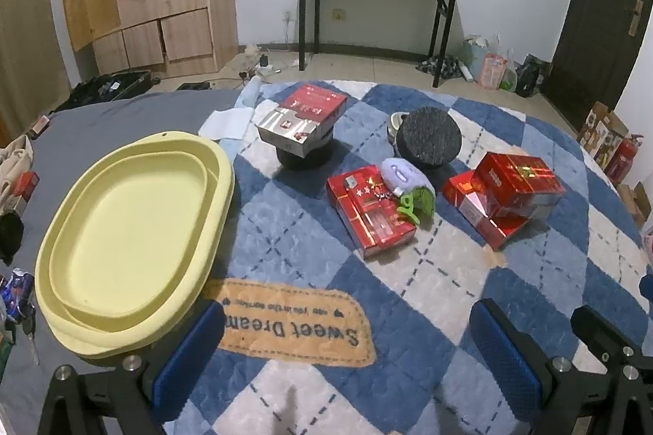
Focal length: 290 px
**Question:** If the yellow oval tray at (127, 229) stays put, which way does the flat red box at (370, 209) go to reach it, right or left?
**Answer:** left

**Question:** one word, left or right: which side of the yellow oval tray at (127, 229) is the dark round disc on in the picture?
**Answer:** right

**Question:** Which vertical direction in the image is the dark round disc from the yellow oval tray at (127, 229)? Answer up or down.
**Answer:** up

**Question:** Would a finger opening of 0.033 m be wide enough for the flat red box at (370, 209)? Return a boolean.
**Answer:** False

